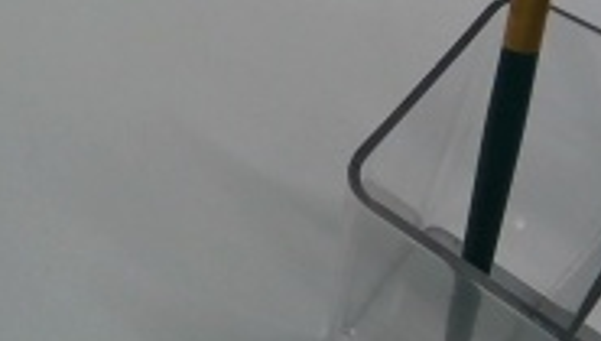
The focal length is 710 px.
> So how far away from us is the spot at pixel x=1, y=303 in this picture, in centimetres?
Around 21.5 cm
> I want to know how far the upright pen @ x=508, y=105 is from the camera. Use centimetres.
Around 14.9 cm
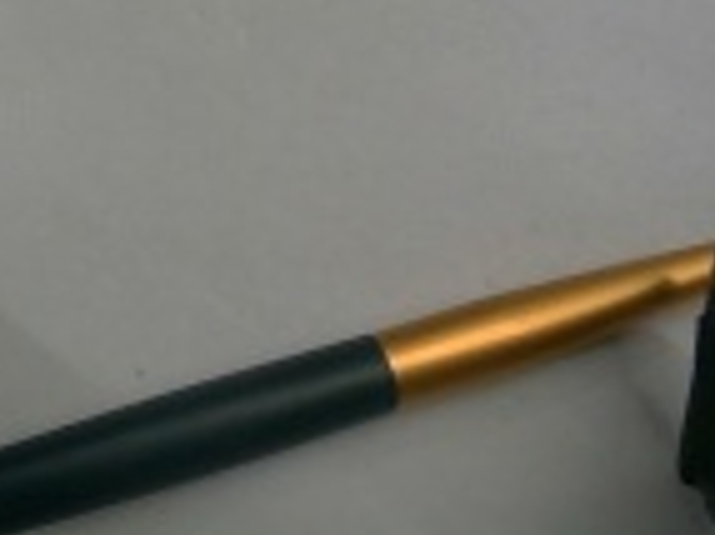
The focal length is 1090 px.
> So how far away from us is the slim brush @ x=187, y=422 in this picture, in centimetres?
Around 9.7 cm
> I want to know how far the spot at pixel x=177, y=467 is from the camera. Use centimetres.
Around 9.8 cm
